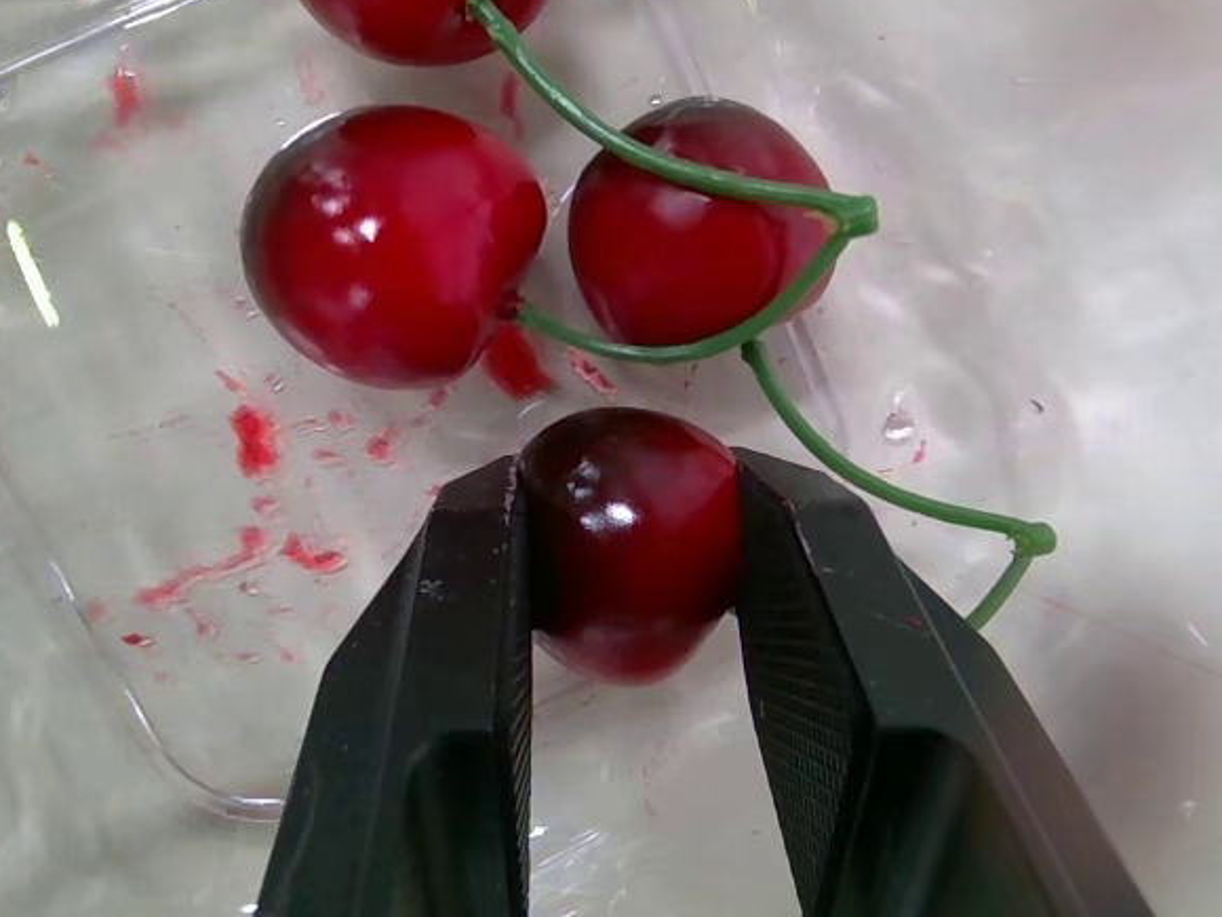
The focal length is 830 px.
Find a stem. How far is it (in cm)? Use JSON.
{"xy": [856, 211], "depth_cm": 8.3}
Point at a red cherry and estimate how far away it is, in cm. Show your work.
Position in the image: (392, 230)
Edge pixels: (323, 363), (448, 114)
Size in the image = sqrt((448 - 323)^2 + (363 - 114)^2) = 279 px
Real size: about 3.0 cm
Depth = focal length * real size / size in the image = 830 * 3.0 / 279 = 8.9 cm
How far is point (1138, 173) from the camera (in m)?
0.116
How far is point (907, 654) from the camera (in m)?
0.063
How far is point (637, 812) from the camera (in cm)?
11.2
